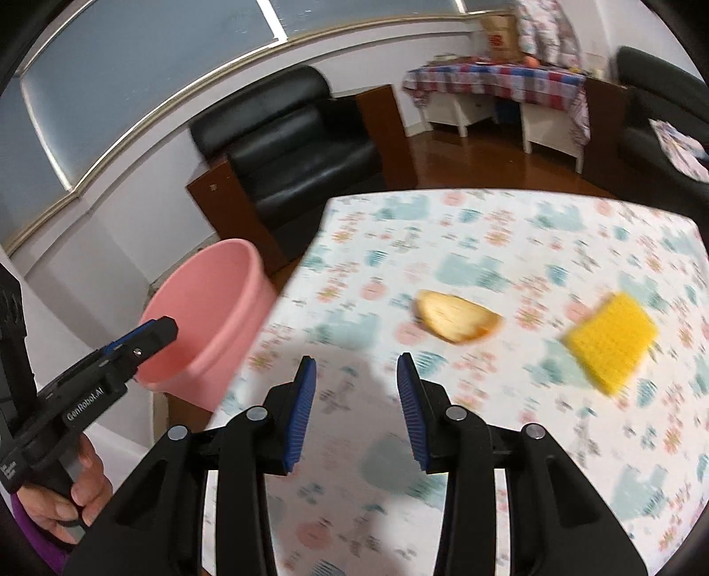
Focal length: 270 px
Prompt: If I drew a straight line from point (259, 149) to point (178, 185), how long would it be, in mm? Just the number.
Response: 616

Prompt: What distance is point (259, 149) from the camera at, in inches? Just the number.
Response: 46.9

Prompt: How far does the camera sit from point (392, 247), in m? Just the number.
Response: 0.277

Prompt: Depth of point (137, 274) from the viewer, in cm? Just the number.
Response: 143.0

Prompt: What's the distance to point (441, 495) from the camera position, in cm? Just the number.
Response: 12.3

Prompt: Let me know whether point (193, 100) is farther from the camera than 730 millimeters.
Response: Yes

